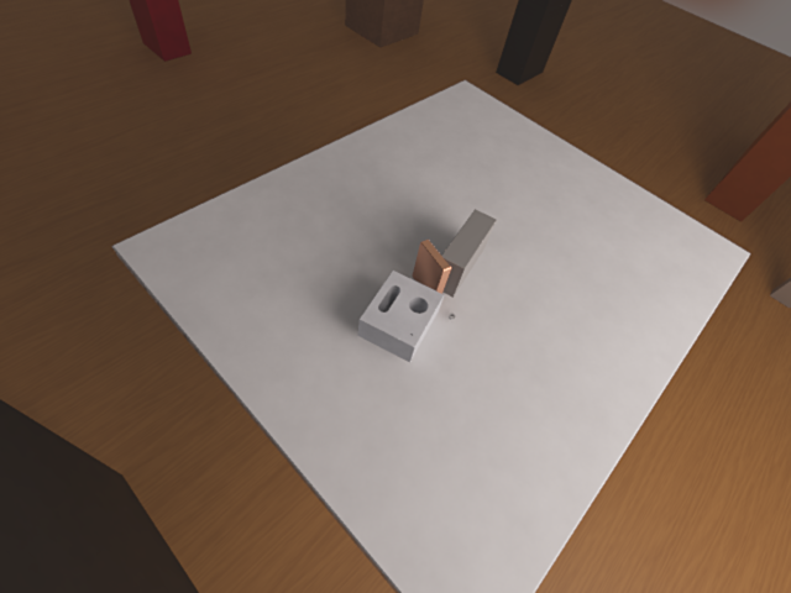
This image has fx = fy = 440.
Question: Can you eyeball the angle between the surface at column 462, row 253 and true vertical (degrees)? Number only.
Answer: 89

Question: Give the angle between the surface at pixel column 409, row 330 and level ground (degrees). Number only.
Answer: 1

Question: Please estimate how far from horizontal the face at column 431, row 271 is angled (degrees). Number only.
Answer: 90

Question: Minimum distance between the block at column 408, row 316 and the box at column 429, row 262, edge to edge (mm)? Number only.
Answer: 9

